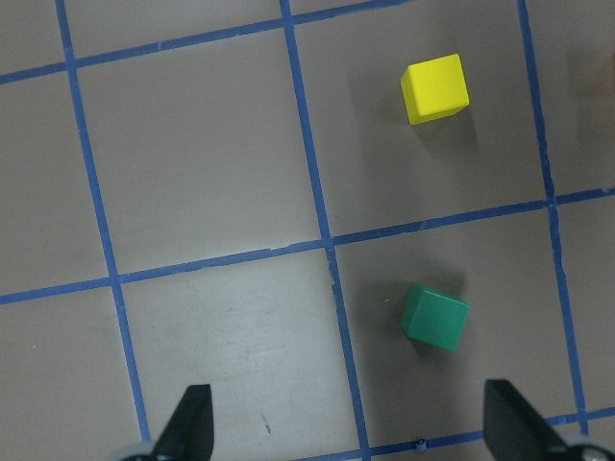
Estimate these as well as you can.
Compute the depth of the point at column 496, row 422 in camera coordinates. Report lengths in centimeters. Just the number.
13.5
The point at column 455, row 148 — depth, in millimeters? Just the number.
469
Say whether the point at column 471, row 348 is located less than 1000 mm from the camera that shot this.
yes
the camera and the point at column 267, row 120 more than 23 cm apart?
yes
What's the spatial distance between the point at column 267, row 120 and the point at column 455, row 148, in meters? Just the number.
0.201
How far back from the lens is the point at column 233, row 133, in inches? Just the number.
18.6
